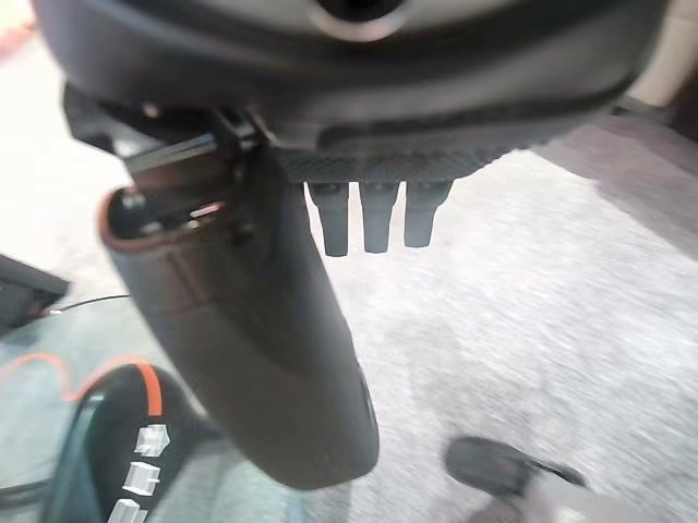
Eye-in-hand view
Query: How far off is point x=512, y=332 from whoever took this picture? Measure in centimeters.
Result: 53.6
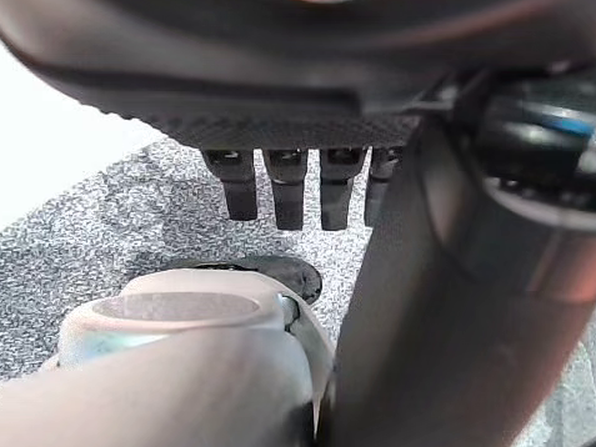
Query: How far off is point x=23, y=200 from whoever took this picture? Measure in centimeters.
Result: 40.5
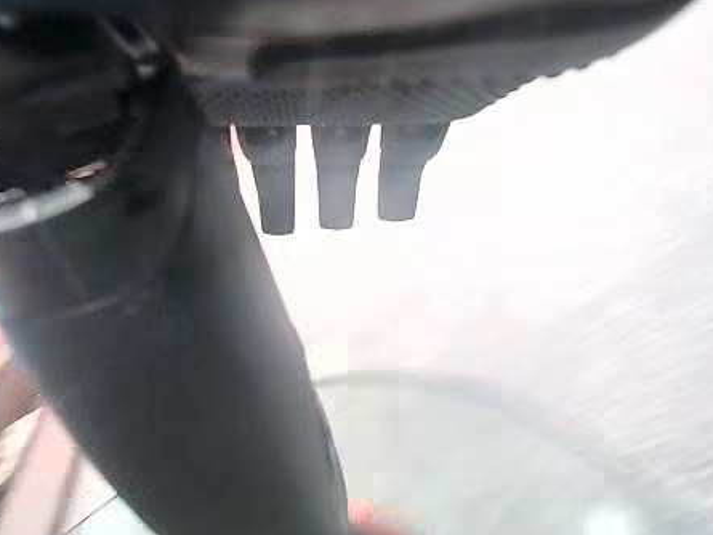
Query: How far off is point x=181, y=407 from whoever took this picture? Measure in centimeters.
Result: 6.4
